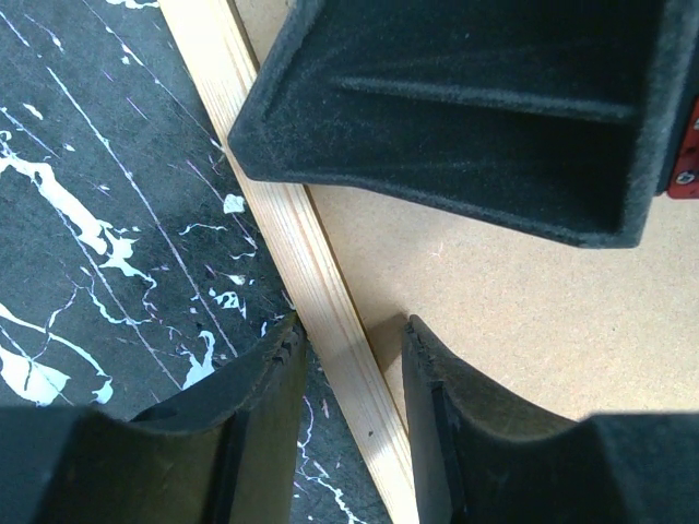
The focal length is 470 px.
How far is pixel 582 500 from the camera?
3.6 cm

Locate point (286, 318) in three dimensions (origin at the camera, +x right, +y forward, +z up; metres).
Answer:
(-0.018, 0.138, -0.016)

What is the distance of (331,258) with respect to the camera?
140 millimetres

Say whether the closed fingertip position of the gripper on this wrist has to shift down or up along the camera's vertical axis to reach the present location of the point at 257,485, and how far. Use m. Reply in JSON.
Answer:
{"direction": "down", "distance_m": 0.019}

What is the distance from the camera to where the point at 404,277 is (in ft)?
0.487

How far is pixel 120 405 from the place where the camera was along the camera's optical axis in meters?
0.149

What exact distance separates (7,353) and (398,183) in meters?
0.128

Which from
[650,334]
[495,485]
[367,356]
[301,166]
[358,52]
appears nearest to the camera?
[495,485]

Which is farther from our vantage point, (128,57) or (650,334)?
(650,334)

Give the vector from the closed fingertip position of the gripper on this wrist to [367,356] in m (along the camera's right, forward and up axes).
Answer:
(0.005, 0.001, -0.011)

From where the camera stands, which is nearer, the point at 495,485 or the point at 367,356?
the point at 495,485

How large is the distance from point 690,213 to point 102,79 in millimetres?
193

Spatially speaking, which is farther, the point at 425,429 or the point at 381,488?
the point at 381,488

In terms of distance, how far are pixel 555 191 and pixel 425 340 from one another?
53 millimetres

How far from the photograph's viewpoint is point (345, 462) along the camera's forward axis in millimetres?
169

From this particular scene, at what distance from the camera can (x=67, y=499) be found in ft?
0.114

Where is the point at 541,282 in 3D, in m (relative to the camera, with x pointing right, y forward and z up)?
(0.065, 0.158, -0.007)

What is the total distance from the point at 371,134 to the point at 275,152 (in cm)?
2.1

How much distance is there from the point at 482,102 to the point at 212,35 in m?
0.086

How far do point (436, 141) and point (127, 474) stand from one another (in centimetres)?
6.6

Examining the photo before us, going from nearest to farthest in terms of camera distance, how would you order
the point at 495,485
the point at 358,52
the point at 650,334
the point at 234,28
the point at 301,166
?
1. the point at 495,485
2. the point at 358,52
3. the point at 301,166
4. the point at 234,28
5. the point at 650,334

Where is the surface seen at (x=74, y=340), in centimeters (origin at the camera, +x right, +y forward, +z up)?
(-8.2, 14.2, -2.3)

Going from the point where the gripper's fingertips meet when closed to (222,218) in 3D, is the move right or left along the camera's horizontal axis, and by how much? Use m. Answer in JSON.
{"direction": "left", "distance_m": 0.039}

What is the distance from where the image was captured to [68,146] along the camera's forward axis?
130 mm

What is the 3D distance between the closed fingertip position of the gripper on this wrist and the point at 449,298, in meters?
0.033

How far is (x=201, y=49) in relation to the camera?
0.122m

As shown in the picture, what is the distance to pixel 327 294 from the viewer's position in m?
0.142
